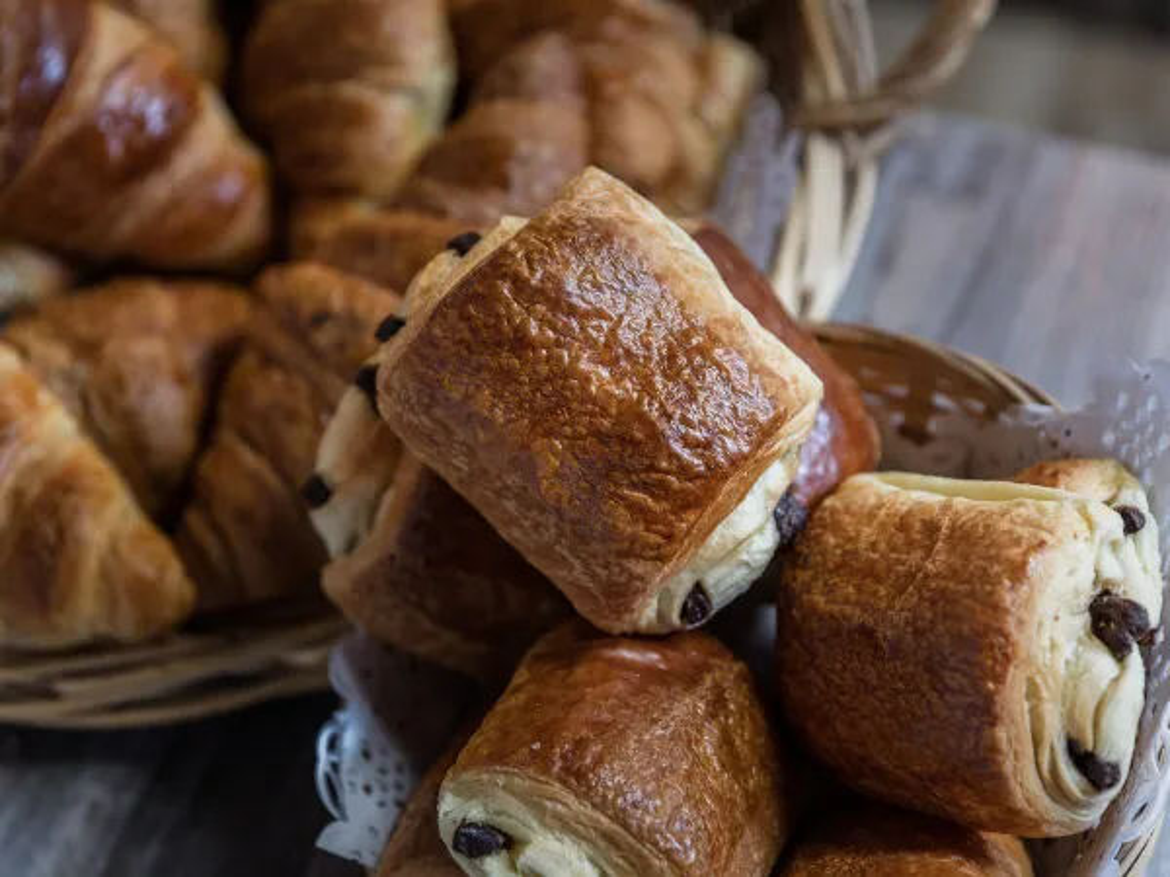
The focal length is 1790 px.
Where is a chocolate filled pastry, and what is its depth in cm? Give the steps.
Pixel: (605, 408)
Endpoints: (476, 244), (749, 583)
Apparent span = √((749 − 476)² + (583 − 244)²) = 435 px
Actual span ≈ 9.0 cm
Distance = focal length × actual span ÷ apparent span = 1790 × 9.0 ÷ 435 = 37.0 cm
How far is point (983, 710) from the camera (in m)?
0.36
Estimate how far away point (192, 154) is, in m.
0.55
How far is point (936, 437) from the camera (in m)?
0.46
